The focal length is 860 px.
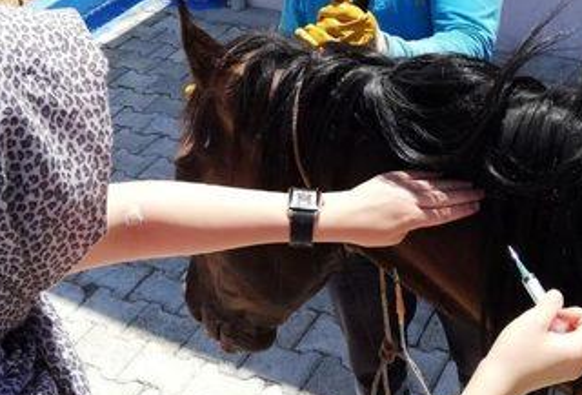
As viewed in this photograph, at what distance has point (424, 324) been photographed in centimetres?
351

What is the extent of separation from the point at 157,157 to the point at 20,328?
3.90m

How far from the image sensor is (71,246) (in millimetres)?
1067

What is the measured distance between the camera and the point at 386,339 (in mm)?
2063

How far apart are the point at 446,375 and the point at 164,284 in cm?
143

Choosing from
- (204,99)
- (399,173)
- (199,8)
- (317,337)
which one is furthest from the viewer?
(199,8)

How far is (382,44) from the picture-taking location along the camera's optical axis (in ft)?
6.31

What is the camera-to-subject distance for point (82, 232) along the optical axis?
3.47 ft

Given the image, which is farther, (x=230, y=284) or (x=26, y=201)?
(x=230, y=284)

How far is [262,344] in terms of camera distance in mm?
2415

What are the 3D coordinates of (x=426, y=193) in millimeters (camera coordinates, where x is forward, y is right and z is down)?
(1480, 231, -7)

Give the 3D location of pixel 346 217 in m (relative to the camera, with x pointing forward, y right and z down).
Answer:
(1.50, 0.10, 0.03)

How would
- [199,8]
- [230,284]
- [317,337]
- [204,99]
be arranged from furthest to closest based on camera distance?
[199,8] → [317,337] → [230,284] → [204,99]

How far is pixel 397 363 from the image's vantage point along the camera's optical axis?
2.51 meters

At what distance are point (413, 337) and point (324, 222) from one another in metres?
2.18

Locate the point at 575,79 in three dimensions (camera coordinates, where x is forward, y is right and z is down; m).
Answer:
(1.50, 0.50, -0.21)

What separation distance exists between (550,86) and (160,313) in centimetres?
280

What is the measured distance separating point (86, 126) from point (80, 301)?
10.7ft

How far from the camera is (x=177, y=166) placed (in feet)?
6.36

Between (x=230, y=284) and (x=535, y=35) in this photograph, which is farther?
(x=230, y=284)

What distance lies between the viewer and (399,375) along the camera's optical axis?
2525 mm

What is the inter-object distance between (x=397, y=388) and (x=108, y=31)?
4.79 meters

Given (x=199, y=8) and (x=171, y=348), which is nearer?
(x=171, y=348)
